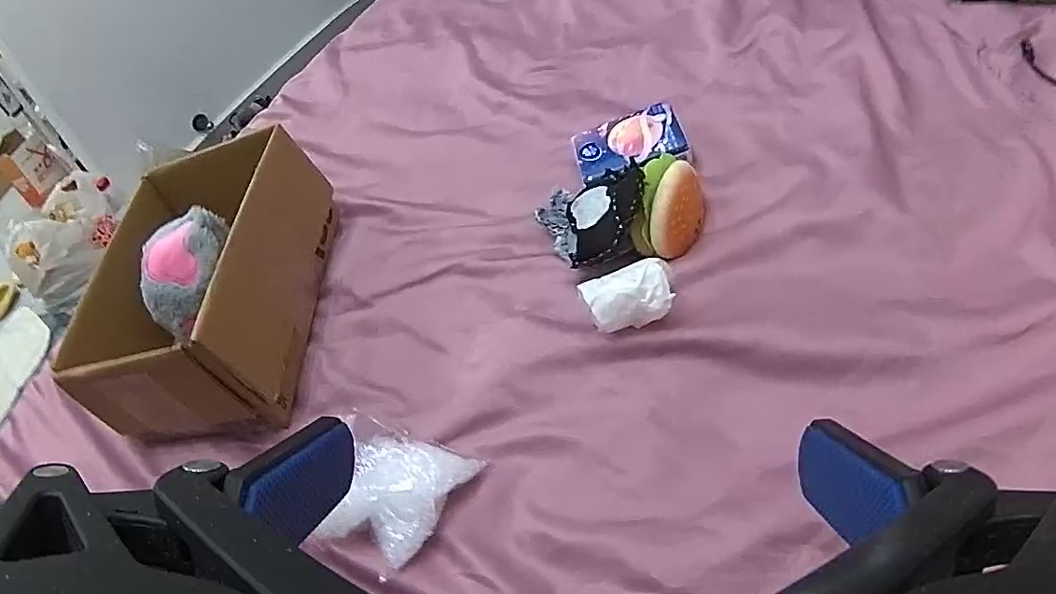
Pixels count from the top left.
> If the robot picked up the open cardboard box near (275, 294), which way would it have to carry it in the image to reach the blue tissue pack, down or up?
Up.
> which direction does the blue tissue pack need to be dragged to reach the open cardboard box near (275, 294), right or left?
Left.
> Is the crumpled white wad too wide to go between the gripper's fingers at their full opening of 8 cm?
No.
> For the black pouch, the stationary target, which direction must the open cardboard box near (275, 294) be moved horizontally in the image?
Right.
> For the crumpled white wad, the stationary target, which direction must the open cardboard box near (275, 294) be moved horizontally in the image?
Right.
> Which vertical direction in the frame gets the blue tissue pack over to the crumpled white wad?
Down.
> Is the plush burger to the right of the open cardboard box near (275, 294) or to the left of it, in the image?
Right.
